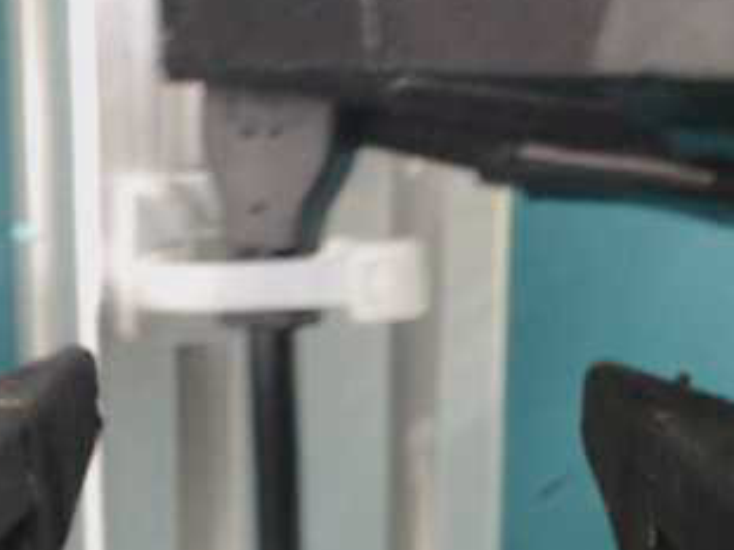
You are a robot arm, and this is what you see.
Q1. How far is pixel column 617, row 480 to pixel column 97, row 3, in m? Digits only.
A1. 0.079

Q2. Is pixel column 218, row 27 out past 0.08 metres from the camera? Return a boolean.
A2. True

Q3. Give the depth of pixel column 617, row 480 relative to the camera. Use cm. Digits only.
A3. 14.6

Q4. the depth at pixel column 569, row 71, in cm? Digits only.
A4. 11.5

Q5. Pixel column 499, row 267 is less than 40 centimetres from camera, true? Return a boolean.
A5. True

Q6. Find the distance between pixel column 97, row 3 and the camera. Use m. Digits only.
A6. 0.175

